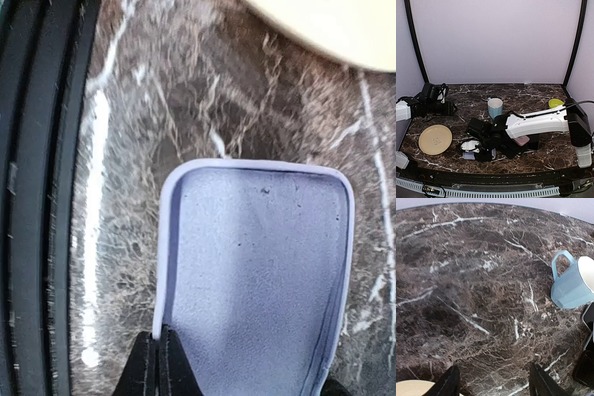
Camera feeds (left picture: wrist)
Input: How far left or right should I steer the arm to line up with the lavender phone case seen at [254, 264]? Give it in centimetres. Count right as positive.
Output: 4.6
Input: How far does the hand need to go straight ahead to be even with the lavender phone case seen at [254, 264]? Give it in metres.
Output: 0.038
